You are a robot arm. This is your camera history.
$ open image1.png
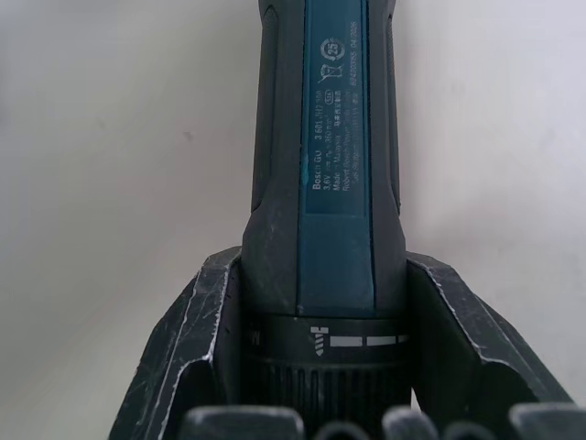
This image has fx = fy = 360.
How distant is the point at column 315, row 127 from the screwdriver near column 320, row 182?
Approximately 1.2 cm
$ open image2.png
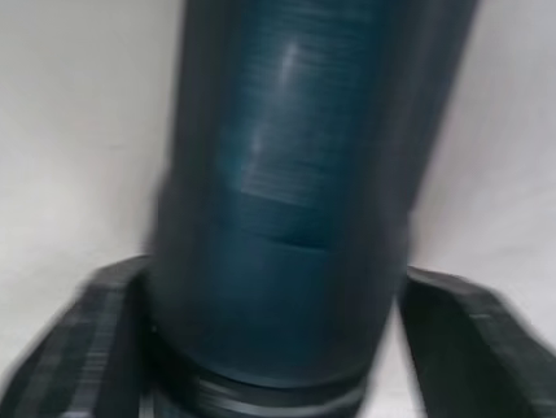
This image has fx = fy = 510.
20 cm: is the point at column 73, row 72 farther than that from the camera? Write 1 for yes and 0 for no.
0
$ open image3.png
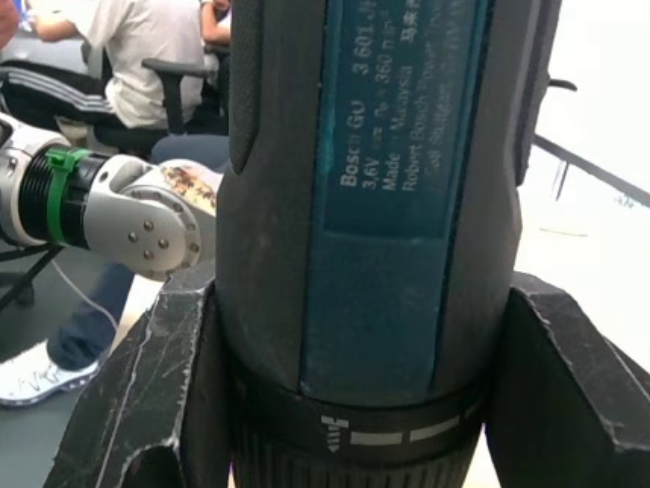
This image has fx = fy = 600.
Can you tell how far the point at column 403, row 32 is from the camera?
Approximately 5.7 cm
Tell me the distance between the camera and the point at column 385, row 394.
Approximately 7.1 cm
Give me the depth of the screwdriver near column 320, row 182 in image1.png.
Approximately 7.4 cm
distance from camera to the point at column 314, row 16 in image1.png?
Approximately 8.5 cm
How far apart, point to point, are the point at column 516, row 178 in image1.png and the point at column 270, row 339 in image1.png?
Approximately 9.3 cm
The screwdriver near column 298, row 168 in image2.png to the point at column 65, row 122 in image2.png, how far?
Approximately 5.0 cm
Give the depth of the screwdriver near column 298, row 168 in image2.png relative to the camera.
Approximately 5.9 cm
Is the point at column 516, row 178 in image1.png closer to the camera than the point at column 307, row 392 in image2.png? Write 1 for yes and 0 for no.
0
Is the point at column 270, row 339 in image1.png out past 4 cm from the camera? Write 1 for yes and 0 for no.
1
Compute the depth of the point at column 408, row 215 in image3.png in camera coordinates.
Approximately 6.2 cm
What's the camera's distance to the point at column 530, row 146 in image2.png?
Approximately 9.1 cm
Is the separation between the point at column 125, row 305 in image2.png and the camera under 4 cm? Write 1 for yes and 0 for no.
0
